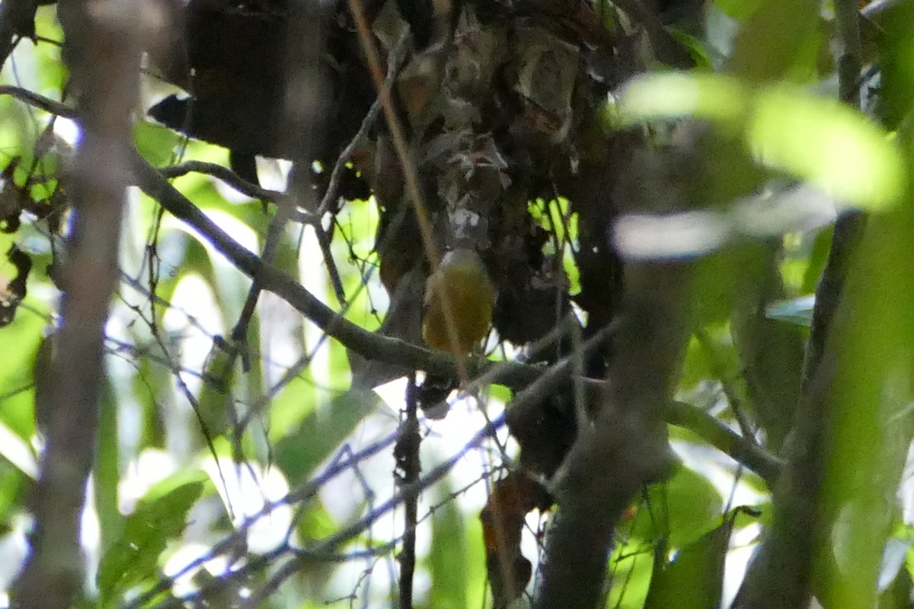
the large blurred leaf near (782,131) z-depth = 63.5 cm
